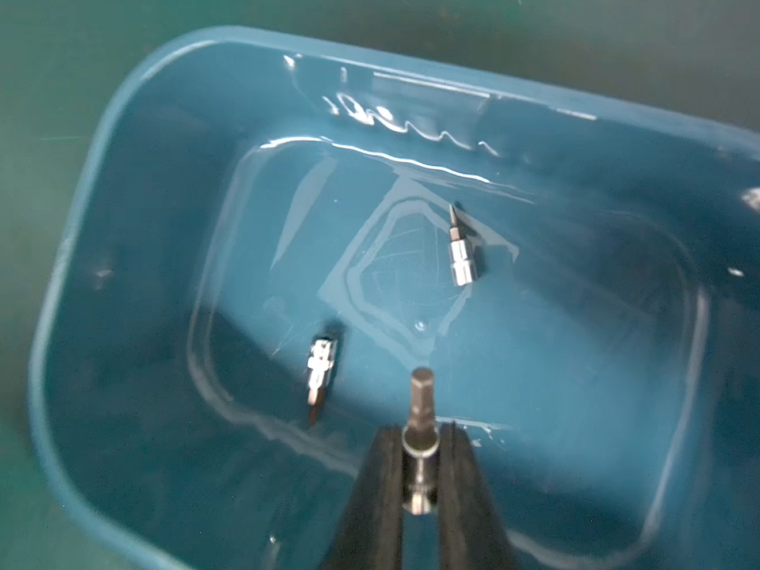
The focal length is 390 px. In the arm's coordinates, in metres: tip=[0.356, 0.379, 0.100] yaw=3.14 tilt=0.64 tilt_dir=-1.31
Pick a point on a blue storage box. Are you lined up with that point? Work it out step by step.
Blue storage box: at (667, 356)
Spot straight below the gripper: (426, 459)
Error right in the image ≈ 0.088 m
Error up in the image ≈ 0.014 m
Image right, in the arm's axes = (cos(yaw), sin(yaw)) = (cos(3.14), sin(3.14)) = (-1.000, 0.002)
Image up, in the arm's axes = (-sin(yaw), cos(yaw)) = (-0.002, -1.000)
Move = error right × image right + error up × image up = 0.088 × (-1.000, 0.002) + 0.014 × (-0.002, -1.000) = (-0.088, -0.014) m
Goal = tip + move = (0.356, 0.379) + (-0.088, -0.014) = (0.268, 0.365) m
Length of the move = √((-0.088)² + (-0.014)²) = 0.089 m
Lined up (within 0.02 m)? 0.089 ≥ 0.02, so no
